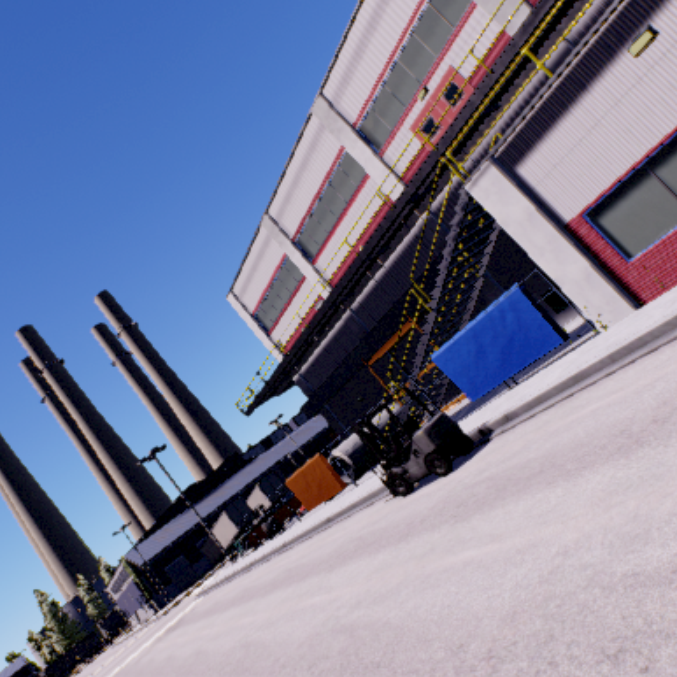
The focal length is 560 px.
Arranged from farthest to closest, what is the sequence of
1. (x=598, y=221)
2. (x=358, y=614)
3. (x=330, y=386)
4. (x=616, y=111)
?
(x=330, y=386) > (x=598, y=221) > (x=616, y=111) > (x=358, y=614)

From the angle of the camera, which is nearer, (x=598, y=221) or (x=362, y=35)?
(x=598, y=221)

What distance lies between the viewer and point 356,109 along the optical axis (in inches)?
1035

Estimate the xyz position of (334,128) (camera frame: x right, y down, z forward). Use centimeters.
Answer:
(-40, -971, 2730)

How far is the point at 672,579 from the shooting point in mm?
3902

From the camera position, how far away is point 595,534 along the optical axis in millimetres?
5282

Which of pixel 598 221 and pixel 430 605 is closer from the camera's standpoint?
pixel 430 605

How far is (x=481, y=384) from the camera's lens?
17.5 meters

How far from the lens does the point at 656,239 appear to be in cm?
1313

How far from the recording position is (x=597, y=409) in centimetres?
919

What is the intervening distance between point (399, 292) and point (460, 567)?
22991mm

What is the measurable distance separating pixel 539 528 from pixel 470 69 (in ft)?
66.2

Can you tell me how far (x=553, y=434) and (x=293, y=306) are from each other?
87.8ft

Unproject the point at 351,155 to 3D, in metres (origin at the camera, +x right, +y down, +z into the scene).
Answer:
(0.42, -8.47, 27.28)

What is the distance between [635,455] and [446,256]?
11.1 metres

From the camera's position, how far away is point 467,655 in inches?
189

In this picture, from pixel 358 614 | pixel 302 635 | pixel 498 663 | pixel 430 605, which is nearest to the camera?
pixel 498 663

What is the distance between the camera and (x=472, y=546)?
731 centimetres

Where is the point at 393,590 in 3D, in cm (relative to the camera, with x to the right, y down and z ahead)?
(76, 363, 792)

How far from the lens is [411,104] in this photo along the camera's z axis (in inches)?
964

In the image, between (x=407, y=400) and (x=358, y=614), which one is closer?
(x=358, y=614)

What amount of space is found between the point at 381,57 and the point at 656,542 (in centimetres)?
2389

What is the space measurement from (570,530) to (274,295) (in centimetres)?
3182
